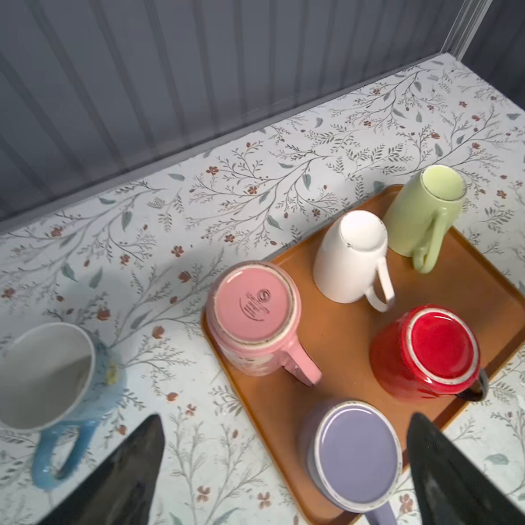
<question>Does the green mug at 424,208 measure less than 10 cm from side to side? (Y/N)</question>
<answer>Y</answer>
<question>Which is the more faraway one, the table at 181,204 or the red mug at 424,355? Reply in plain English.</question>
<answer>I'd go with the table.</answer>
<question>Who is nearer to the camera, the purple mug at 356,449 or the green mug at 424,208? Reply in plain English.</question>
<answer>Should be the purple mug.</answer>
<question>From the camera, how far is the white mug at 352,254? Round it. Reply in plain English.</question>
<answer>31 cm.</answer>
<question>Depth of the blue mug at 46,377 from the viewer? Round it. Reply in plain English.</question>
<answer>Roughly 29 cm.</answer>
